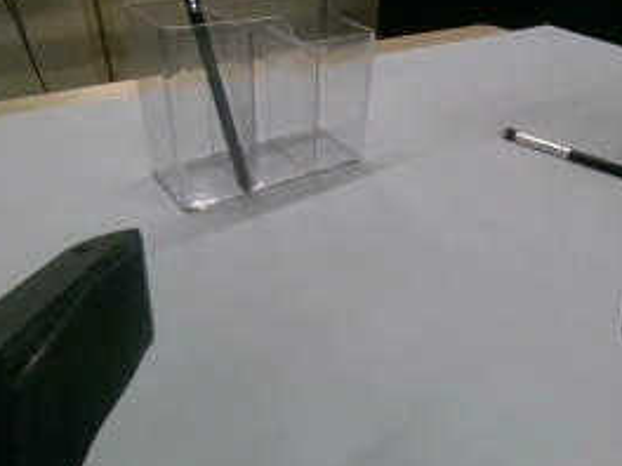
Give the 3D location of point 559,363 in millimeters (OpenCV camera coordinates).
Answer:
(103, 54, 207)

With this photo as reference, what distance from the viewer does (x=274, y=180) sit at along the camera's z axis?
30.6 centimetres

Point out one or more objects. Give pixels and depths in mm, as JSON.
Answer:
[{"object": "holder", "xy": [250, 85], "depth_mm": 264}]

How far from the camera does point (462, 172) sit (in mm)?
334

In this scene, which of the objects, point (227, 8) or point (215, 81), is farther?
point (227, 8)

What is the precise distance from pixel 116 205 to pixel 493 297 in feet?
0.68

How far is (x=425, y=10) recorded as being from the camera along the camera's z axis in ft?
4.83

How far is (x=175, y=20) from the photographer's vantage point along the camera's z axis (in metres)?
0.28

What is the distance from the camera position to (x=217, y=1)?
11.43 inches

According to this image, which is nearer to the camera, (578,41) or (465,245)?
(465,245)

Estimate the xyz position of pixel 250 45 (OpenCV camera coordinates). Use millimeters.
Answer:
(-30, -93, 251)

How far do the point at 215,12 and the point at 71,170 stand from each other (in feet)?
0.43

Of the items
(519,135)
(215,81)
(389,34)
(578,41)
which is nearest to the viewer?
(215,81)

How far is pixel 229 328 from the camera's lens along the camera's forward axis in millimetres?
220

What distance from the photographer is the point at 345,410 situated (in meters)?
0.19

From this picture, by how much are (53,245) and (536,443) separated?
0.23 meters

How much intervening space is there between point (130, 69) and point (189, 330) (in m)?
1.44

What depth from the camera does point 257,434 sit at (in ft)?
0.59
